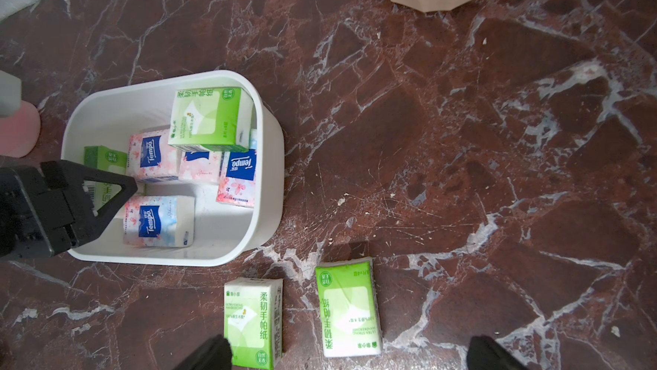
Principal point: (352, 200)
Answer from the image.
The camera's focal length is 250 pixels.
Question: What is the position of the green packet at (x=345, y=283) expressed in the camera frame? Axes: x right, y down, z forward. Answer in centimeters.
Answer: (-0.2, 6.7, 22.0)

